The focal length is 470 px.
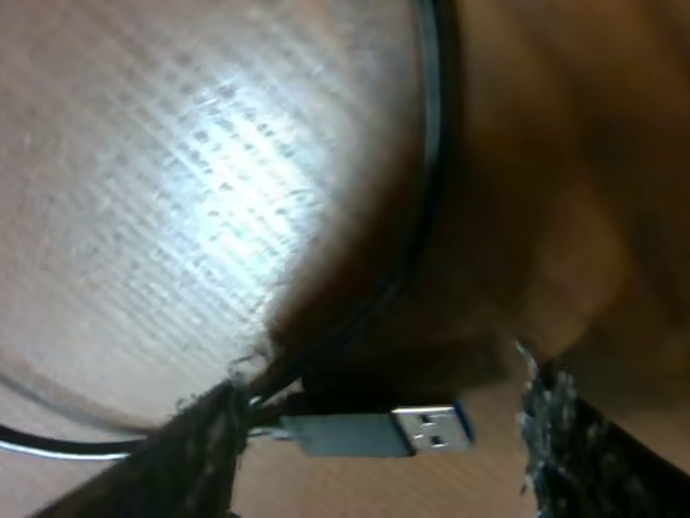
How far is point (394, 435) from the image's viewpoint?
10.6cm

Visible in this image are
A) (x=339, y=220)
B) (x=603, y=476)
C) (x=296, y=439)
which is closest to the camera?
(x=603, y=476)

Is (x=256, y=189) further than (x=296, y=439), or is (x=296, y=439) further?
(x=296, y=439)

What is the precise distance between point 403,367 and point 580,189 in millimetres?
50

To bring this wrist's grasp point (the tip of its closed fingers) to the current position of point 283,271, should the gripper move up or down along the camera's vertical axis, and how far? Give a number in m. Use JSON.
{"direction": "up", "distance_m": 0.032}

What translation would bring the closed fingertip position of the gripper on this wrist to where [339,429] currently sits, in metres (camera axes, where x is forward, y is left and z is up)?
(0.014, 0.006, -0.005)

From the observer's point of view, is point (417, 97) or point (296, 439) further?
point (296, 439)

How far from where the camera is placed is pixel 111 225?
3.88 inches

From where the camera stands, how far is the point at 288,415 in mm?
111

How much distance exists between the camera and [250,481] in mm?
132

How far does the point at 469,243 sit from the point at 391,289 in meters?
0.018

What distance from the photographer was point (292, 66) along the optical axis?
74 mm

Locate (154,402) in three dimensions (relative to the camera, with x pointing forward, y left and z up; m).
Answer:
(0.124, 0.049, -0.037)

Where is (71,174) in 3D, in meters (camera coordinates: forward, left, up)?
(0.094, 0.054, 0.017)

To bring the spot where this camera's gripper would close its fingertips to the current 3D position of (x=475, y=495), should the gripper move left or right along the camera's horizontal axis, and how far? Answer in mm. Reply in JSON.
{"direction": "right", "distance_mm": 27}

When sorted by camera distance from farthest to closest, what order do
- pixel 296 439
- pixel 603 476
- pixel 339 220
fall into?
pixel 296 439
pixel 339 220
pixel 603 476

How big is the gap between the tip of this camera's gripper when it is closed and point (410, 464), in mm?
26

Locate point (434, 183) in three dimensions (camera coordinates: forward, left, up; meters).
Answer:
(0.077, -0.015, 0.013)

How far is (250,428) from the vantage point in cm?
11.6

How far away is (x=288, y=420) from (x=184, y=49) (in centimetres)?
8.1

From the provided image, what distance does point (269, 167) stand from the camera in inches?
3.27

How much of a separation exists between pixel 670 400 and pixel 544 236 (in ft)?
0.145

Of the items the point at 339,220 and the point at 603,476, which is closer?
the point at 603,476

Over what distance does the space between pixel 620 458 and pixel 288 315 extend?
0.210 feet

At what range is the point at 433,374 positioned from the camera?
9.7 centimetres

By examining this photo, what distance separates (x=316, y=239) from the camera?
0.288 feet

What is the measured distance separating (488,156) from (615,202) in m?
0.022
